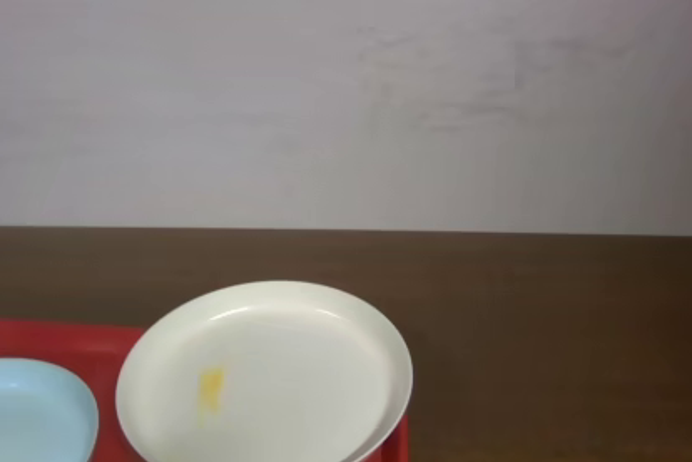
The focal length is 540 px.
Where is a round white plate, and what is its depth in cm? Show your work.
Position in the image: (264, 387)
Opposite edges: (117, 388), (410, 388)
Size in pixels = 410 - 117 = 293 px
Real size ≈ 18.3 cm
Distance from the camera = focal length × real size / size in pixels = 540 × 18.3 / 293 = 33.7 cm
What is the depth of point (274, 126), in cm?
57.5
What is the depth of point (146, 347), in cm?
37.2
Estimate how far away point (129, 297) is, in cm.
50.5
